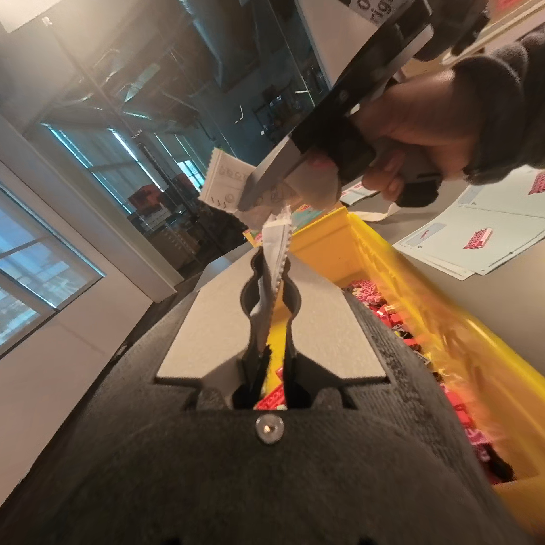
The distance from the camera to the point at (x=45, y=327) is 2.18 meters.
The point at (x=370, y=240) lies at roughly 0.23 meters from the camera.
Of the two, the point at (x=542, y=503) and the point at (x=421, y=161), the one nearest the camera is the point at (x=542, y=503).
In this image, the depth of the point at (x=156, y=208) is roughly 3.58 meters.
The distance from the camera to the point at (x=137, y=28) is 2.67 meters.
The distance between the lens and the point at (x=186, y=183) is 4.76 meters.
